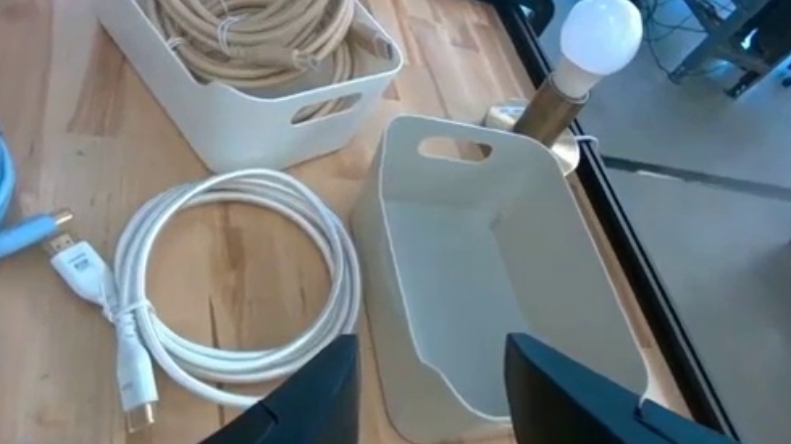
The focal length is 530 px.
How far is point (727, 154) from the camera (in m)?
2.814
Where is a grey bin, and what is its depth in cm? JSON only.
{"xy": [486, 260], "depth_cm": 40.9}
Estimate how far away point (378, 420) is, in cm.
30.6
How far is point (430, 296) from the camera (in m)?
0.368
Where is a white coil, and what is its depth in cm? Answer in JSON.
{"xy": [236, 293], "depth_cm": 31.0}
